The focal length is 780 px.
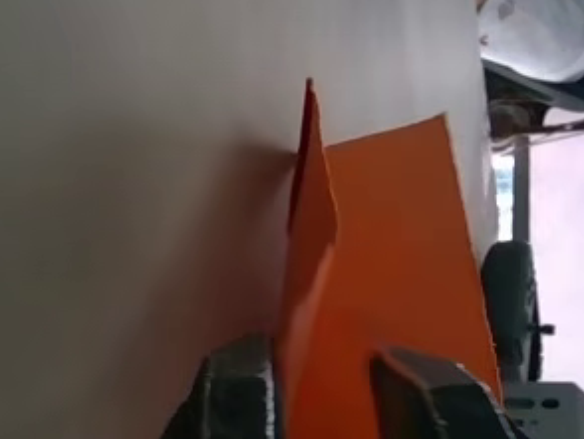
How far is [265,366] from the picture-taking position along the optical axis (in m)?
0.089

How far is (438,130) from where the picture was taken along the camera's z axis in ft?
0.618

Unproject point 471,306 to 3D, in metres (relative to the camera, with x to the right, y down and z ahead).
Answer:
(0.036, 0.018, 0.158)

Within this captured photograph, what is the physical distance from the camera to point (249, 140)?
0.524 ft

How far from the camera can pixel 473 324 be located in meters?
0.153

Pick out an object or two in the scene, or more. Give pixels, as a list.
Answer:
- paper (364, 314)

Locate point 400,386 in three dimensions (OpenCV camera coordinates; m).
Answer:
(0.012, 0.018, 0.085)

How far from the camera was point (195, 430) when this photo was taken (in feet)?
0.240

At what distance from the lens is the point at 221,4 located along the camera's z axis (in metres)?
0.147

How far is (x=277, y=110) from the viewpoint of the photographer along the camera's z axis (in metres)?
0.179

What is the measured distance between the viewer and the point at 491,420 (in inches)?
2.93
